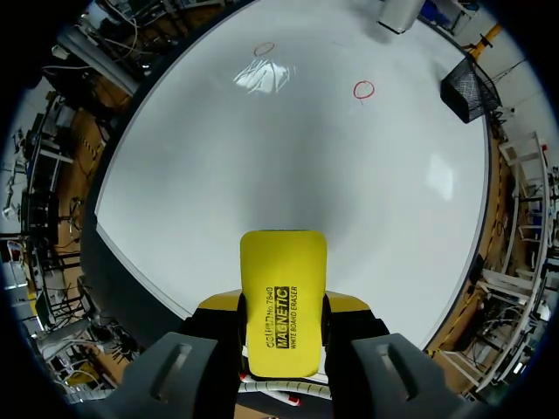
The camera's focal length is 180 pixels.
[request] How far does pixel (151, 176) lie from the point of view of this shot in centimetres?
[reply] 19.0 cm
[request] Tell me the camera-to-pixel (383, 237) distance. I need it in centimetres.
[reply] 17.4 cm
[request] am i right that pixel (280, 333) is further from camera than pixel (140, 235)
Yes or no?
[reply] No
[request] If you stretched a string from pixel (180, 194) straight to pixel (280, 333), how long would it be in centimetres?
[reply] 17.8 cm
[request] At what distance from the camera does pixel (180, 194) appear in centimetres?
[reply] 18.7 cm
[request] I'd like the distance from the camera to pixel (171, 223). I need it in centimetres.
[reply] 18.6 cm
